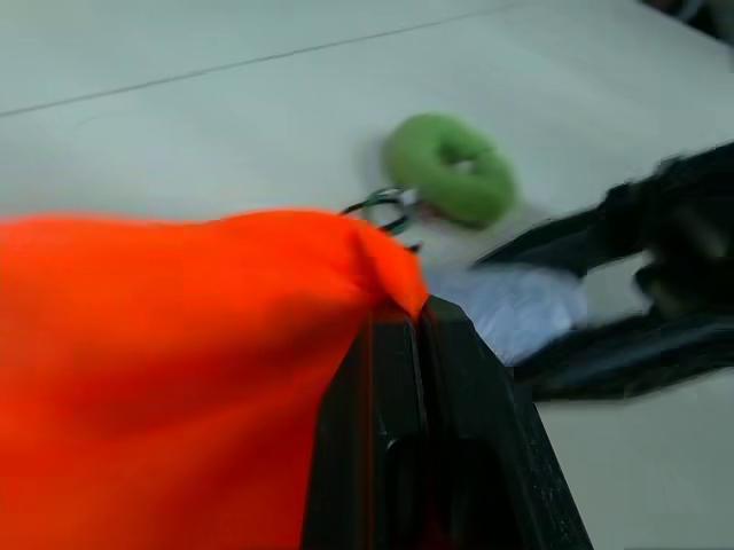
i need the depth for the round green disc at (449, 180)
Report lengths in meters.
0.23 meters
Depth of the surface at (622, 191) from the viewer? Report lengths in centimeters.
14 centimeters
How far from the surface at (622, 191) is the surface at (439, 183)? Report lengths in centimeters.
10 centimeters
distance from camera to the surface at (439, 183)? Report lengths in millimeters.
227 millimeters
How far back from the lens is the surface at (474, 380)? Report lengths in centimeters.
7 centimeters
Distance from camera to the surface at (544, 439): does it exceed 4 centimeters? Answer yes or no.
Yes
